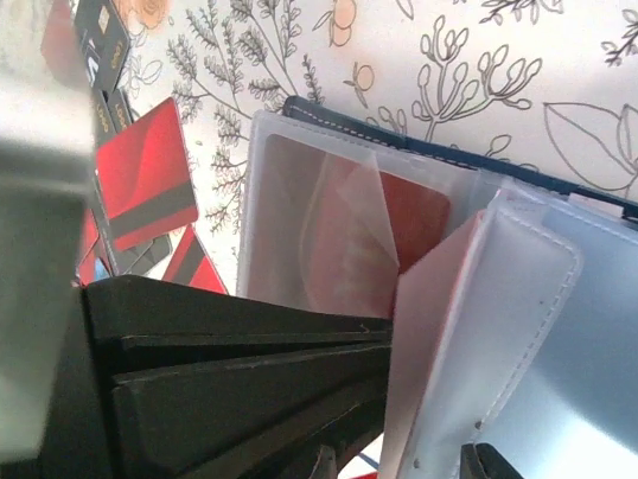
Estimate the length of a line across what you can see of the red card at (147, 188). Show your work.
Physical size ≈ 5.4 cm
Endpoints: (132, 124), (158, 235)
Size in the image = √((158 − 132)² + (235 − 124)²) = 114 px
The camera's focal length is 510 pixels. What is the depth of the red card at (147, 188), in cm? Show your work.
Distance = focal length × physical size / size in the image = 510 × 5.4 / 114 = 24.2 cm
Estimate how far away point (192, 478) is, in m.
0.082
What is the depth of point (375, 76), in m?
0.143
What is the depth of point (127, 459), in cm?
7.7
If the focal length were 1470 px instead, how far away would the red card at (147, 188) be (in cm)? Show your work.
Distance = focal length × physical size / size in the image = 1470 × 5.4 / 114 = 69.6 cm
